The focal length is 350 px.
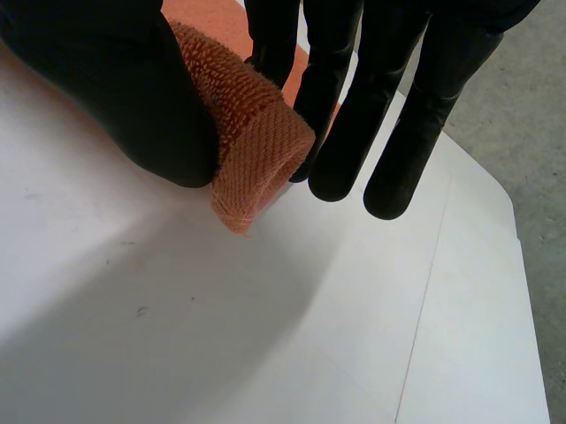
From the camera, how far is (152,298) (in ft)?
0.512

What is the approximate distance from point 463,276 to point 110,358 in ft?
0.973

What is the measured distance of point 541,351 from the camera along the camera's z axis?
0.715 metres

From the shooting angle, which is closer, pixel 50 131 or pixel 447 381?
pixel 50 131

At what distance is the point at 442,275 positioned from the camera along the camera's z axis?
0.976 ft

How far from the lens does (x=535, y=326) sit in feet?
2.289

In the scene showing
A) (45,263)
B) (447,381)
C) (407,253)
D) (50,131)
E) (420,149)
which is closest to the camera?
(420,149)

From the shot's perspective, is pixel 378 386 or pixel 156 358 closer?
pixel 156 358

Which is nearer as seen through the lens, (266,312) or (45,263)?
(45,263)

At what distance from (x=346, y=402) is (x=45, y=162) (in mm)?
191

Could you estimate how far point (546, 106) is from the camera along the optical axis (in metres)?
0.532

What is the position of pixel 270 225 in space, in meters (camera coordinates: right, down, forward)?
(-0.006, 0.011, 0.224)

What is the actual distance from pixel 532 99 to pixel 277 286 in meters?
0.562

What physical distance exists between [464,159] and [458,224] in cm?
24.3

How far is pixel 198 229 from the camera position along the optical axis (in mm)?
192

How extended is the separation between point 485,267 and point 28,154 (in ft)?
1.281

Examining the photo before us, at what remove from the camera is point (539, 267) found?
641 millimetres

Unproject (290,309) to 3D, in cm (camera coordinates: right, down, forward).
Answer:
(0.6, 5.5, 19.2)

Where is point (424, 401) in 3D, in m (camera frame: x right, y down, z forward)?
(0.085, 0.113, 0.203)

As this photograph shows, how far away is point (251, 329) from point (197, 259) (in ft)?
0.147

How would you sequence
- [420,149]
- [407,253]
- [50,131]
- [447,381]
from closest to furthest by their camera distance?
[420,149] < [50,131] < [447,381] < [407,253]

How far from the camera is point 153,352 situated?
0.143 meters

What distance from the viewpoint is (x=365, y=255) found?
25.7 centimetres
